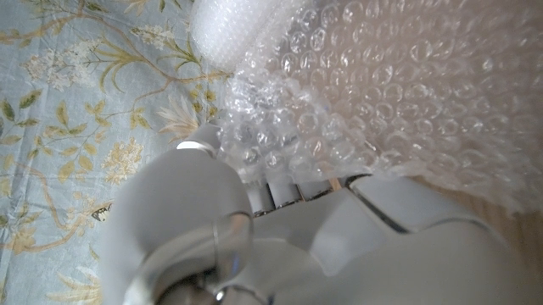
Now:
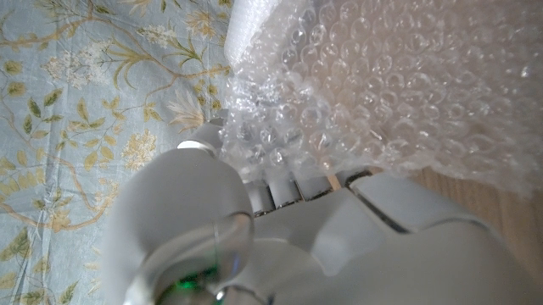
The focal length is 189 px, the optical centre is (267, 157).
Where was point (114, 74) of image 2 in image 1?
[101, 75]
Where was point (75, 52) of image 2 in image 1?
[60, 51]
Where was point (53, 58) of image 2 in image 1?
[35, 57]
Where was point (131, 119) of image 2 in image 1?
[116, 126]
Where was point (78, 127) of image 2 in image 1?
[55, 133]
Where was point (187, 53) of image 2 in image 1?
[185, 56]
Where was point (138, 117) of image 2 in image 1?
[124, 123]
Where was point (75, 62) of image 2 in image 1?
[59, 61]
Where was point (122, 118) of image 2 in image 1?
[106, 124]
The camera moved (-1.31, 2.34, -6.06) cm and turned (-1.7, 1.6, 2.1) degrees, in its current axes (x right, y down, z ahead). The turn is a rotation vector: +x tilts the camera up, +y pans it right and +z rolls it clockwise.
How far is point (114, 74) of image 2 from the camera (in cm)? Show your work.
Match in image 1: (101, 75)
Lens distortion: small, but non-square pixels can throw off triangulation
Depth: about 48.2 cm
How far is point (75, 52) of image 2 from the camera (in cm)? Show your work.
Match in image 1: (60, 51)
Lens distortion: small, but non-square pixels can throw off triangulation
Depth: about 46.6 cm
